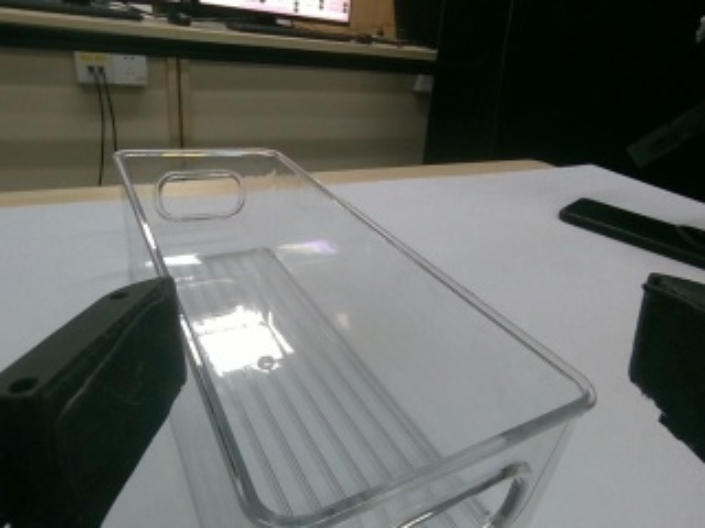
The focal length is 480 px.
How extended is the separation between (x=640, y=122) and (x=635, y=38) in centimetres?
20.0

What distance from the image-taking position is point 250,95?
1.53m

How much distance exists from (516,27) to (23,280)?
156.1cm

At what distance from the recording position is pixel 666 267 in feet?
1.34

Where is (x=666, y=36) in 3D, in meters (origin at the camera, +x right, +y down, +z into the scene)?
(0.708, -0.515, 1.058)

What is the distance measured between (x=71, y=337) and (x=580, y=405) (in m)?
0.12

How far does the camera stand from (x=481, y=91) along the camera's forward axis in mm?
1535

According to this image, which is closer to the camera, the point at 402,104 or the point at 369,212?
the point at 369,212

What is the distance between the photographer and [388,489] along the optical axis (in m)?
0.10

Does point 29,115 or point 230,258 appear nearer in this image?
point 230,258

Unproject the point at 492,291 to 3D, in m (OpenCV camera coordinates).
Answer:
(0.099, 0.019, 0.336)

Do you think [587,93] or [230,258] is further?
[587,93]

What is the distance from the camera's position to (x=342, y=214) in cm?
24.2

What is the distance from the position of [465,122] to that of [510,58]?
0.23 m

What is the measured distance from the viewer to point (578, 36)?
49.81 inches

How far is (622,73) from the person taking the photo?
116.2cm

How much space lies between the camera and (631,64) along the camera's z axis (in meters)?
1.14

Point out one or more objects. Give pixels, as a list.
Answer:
- clear plastic tray (333,353)
